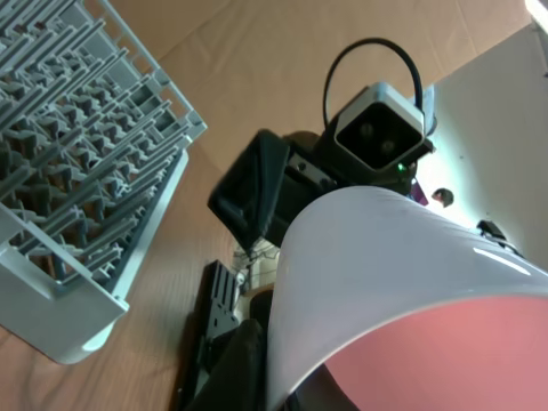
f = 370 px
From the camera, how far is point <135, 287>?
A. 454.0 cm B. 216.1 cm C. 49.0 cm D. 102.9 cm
C.
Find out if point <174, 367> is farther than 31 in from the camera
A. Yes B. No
B.
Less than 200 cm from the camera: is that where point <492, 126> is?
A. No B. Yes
A.
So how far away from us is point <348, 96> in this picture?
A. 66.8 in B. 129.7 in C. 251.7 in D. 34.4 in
D.
